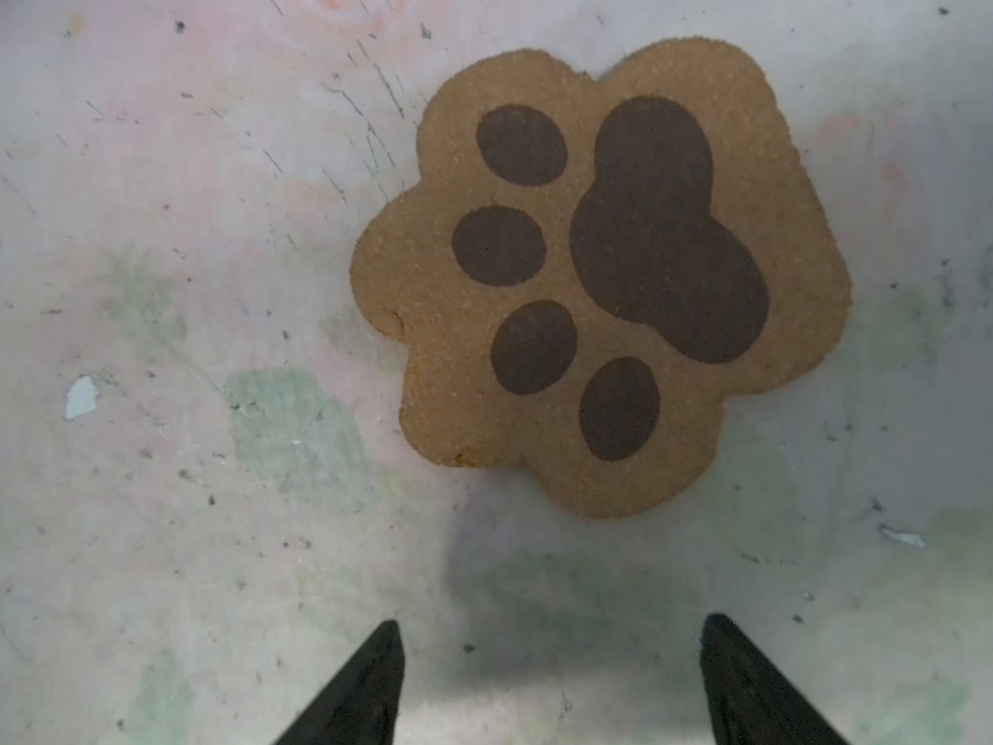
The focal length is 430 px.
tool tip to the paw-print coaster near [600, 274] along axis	54 mm
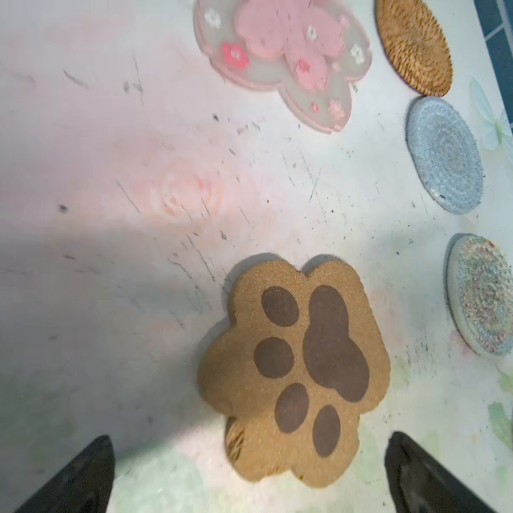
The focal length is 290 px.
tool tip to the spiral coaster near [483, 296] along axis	155 mm
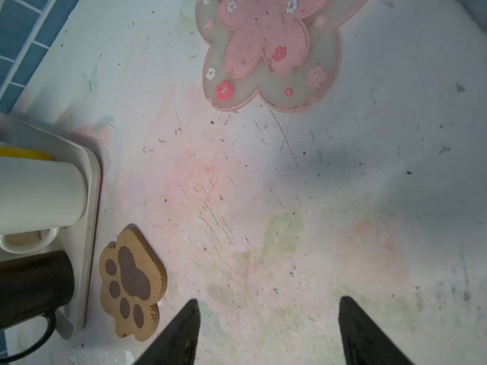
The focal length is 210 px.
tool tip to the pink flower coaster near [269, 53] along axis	135 mm
